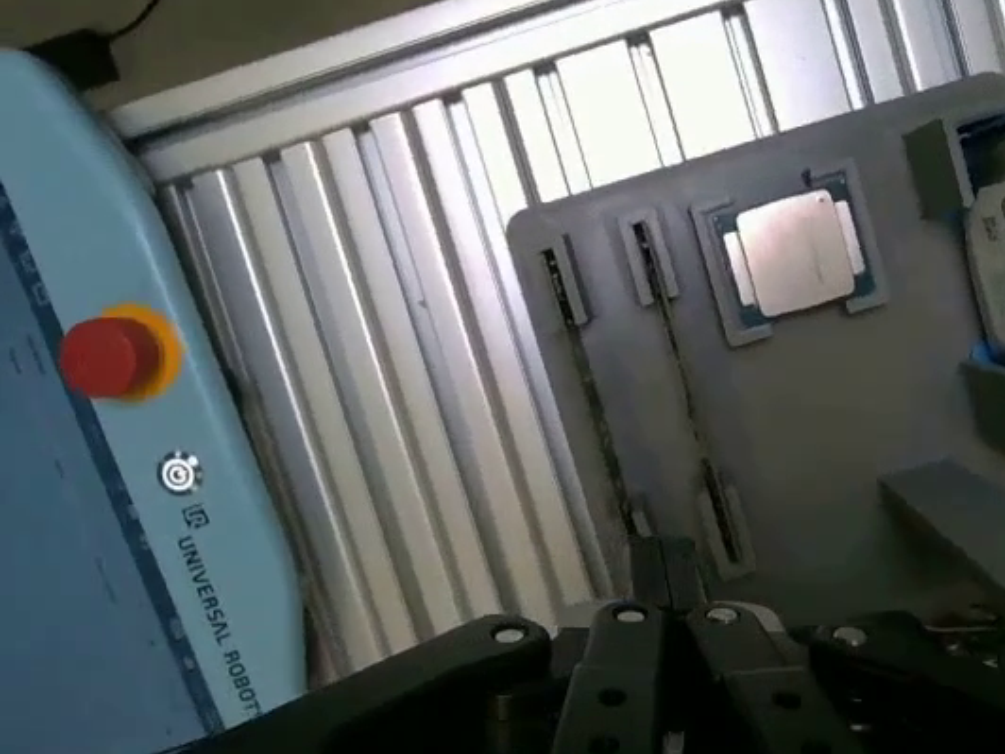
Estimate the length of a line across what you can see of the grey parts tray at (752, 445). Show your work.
Physical span ≈ 19.6 cm
Edges: (754, 144), (890, 604)
Span in the image = √((890 - 754)² + (604 - 144)²) = 480 px
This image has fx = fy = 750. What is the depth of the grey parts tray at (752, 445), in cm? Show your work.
Depth = focal length × physical span / span in the image = 750 × 19.6 / 480 = 30.6 cm
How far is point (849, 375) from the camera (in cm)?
29.9
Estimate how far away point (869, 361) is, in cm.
29.8
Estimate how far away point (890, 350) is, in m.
0.30
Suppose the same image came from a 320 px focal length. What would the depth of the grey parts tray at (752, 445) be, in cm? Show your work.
Depth = focal length × physical span / span in the image = 320 × 19.6 / 480 = 13.1 cm
